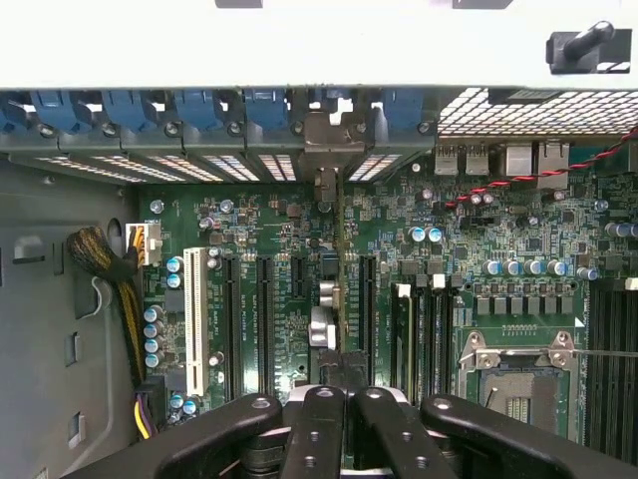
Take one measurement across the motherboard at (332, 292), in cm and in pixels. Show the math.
Actual size ≈ 27.5 cm
Endpoints: (143, 284), (591, 303)
Apparent size = √((591 - 143)² + (303 - 284)²) = 448 px
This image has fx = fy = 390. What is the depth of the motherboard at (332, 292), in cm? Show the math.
Depth = focal length × actual size / apparent size = 390 × 27.5 / 448 = 23.9 cm
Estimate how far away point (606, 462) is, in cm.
7.6
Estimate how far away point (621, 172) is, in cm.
22.1
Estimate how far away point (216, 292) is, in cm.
23.5
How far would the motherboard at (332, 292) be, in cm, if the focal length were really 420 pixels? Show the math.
Depth = focal length × actual size / apparent size = 420 × 27.5 / 448 = 25.8 cm
